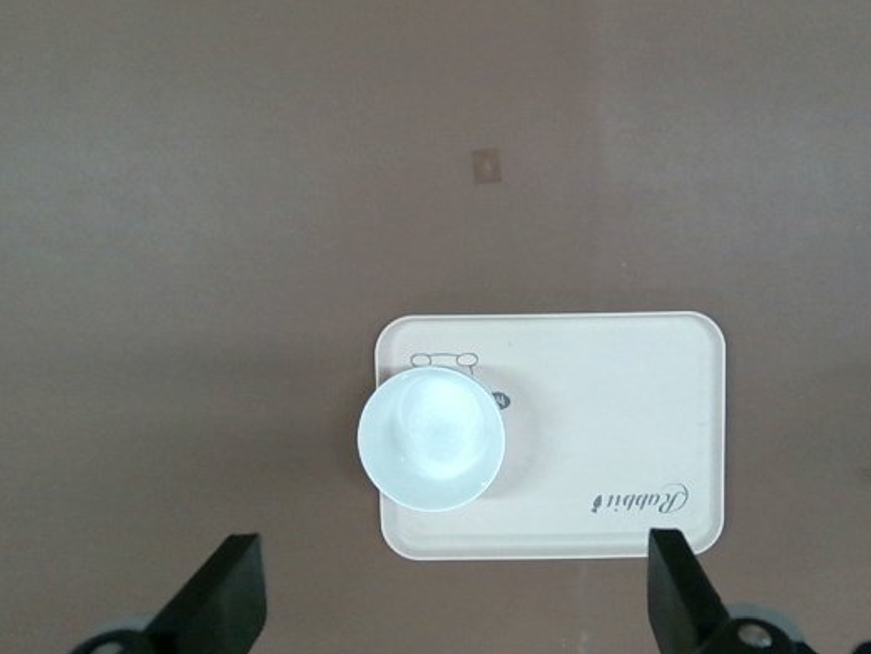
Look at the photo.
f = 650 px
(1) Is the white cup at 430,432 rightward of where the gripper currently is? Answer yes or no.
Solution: no
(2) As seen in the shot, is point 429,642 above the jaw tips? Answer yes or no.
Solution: No.
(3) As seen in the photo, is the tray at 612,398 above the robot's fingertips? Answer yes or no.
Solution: Yes.
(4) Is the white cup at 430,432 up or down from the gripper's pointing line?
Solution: The gripper should go down.
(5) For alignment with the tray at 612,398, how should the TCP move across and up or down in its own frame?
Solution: Shift 109 millimetres right and 63 millimetres down.
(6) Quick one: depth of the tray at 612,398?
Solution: 574 millimetres or so.
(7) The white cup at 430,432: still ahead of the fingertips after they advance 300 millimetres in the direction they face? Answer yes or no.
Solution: yes
